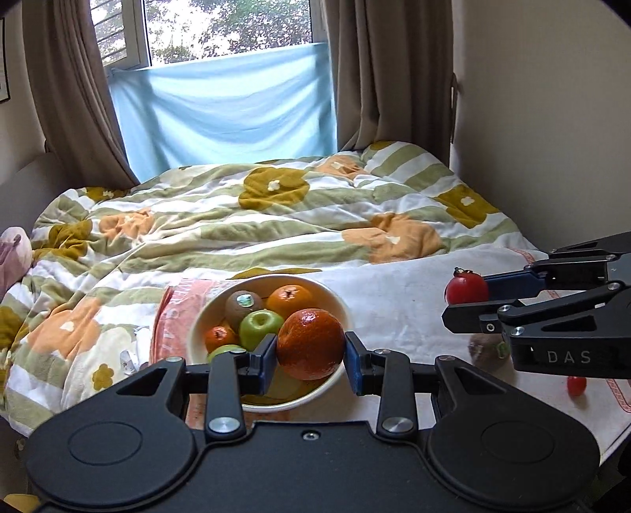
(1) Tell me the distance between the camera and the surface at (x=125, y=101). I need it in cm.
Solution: 113.3 cm
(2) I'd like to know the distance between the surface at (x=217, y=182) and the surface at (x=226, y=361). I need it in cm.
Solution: 113.7 cm
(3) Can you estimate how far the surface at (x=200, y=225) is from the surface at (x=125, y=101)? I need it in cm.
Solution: 101.7 cm
